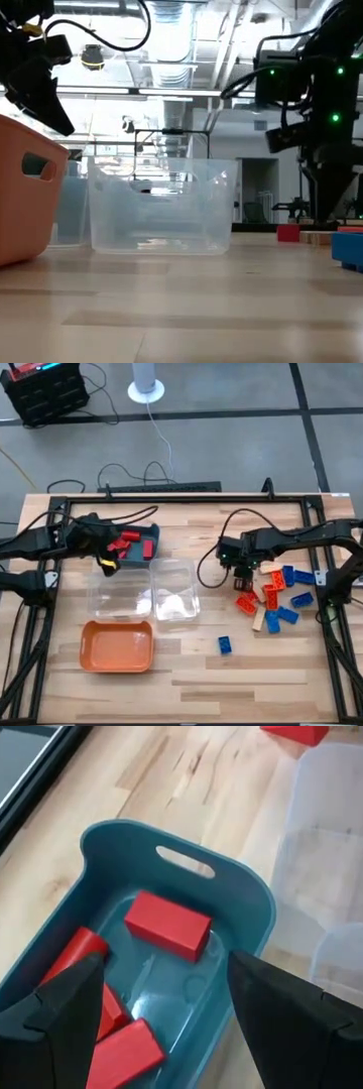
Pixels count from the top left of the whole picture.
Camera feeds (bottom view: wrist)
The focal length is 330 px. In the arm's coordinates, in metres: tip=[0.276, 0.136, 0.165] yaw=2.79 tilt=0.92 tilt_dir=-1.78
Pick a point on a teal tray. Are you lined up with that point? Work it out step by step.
Teal tray: at (252, 902)
Where the gripper would land, going straight down: (188, 1043)
Gap right in the image ~ 0.051 m
Gap up in the image ~ 0.073 m
Image right, in the arm's axes = (cos(yaw), sin(yaw)) = (cos(2.79), sin(2.79)) = (-0.939, 0.344)
Image up, in the arm's axes = (-sin(yaw), cos(yaw)) = (-0.344, -0.939)
Move = gap right * image right + gap up * image up = 0.051 * (-0.939, 0.344) + 0.073 * (-0.344, -0.939) = (-0.073, -0.051) m
New position = tip + move = (0.276, 0.136) + (-0.073, -0.051) = (0.203, 0.085) m
Distance to move = sqrt((-0.073)**2 + (-0.051)**2) = 0.089 m
Lined up (within 0.02 m)? 0.089 >= 0.02, so no
